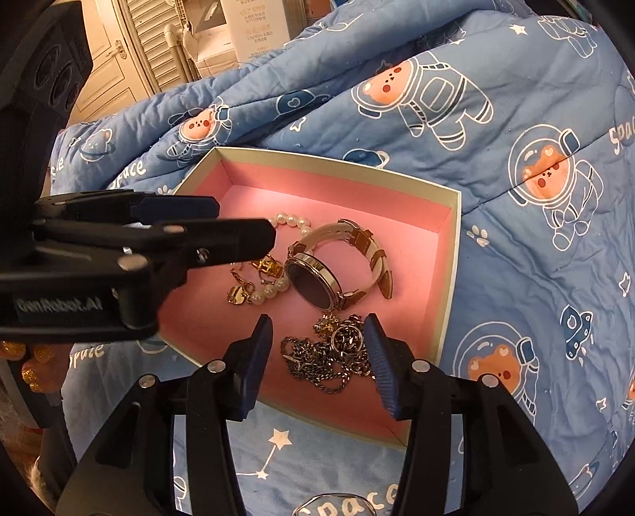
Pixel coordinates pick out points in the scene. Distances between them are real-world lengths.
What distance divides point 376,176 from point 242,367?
0.14m

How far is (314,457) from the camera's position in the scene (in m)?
0.11

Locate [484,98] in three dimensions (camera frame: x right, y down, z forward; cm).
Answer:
(11.8, -11.1, 11.4)

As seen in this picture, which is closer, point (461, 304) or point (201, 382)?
point (201, 382)

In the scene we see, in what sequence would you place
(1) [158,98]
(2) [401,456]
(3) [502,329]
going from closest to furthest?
1. (2) [401,456]
2. (3) [502,329]
3. (1) [158,98]

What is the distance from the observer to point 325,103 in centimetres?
19.9

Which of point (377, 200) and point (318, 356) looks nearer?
point (318, 356)

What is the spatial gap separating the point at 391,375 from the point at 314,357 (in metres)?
0.07

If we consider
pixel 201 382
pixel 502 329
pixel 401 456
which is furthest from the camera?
pixel 502 329

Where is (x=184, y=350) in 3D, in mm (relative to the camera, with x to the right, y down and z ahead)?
(-72, 51, 111)

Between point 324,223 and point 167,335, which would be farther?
point 324,223

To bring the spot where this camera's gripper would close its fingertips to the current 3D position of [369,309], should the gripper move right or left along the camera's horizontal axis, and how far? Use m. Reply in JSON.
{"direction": "right", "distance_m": 0.033}

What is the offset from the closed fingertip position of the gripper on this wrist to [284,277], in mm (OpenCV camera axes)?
(-23, -22, 37)

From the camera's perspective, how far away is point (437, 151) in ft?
0.52

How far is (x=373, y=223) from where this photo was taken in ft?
0.61

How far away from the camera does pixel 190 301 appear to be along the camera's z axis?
169 mm

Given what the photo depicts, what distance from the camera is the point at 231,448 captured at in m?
0.11

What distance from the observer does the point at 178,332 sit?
15.6 centimetres

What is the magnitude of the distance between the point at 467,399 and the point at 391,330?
8.4 cm

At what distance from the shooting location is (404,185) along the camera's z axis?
5.92 inches

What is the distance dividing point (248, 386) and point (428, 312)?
11.3cm

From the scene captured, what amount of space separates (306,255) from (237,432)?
0.12m

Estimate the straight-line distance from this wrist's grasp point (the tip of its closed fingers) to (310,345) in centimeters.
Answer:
2.6

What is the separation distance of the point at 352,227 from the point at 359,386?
0.10 meters

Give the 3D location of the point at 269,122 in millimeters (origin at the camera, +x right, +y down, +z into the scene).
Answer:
(-50, -140, 225)

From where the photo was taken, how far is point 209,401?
60 mm

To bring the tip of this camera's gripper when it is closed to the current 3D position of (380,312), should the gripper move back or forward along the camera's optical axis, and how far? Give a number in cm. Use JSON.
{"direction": "forward", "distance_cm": 2.2}
